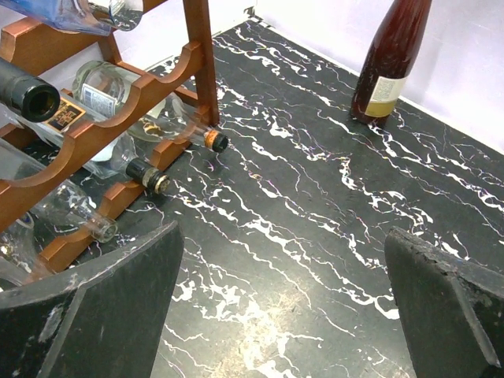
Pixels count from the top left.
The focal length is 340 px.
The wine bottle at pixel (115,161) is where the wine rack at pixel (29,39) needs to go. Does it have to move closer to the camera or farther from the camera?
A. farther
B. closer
A
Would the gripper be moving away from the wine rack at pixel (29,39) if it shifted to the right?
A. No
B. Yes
B
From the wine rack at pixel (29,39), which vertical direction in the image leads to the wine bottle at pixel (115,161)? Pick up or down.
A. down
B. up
A
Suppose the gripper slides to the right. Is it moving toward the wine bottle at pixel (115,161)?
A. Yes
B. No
B
